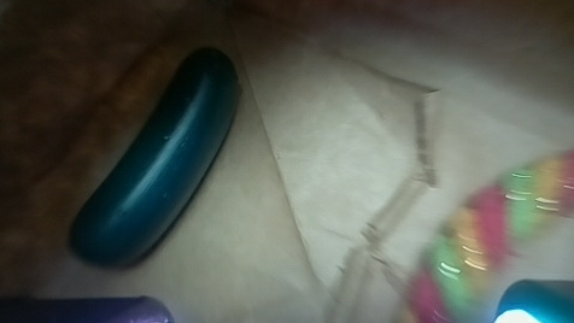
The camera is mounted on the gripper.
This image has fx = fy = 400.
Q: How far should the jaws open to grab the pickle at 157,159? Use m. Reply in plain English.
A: I'd put it at 0.023 metres.
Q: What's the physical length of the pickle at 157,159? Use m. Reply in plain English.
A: I'd put the pickle at 157,159 at 0.075 metres.
